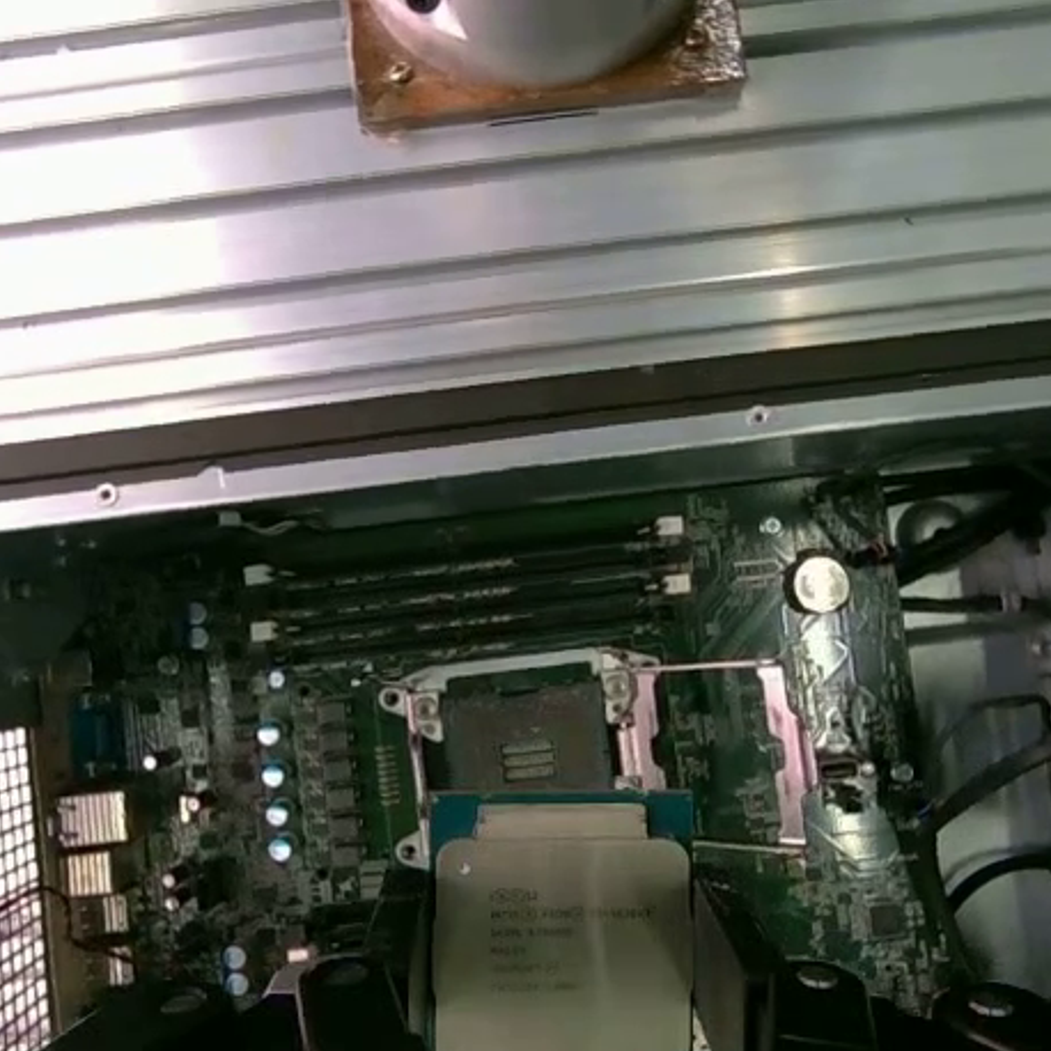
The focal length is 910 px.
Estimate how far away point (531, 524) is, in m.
0.336
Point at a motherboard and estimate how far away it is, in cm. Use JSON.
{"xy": [304, 675], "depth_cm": 33.5}
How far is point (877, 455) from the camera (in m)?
0.311
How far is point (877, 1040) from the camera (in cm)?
10.2
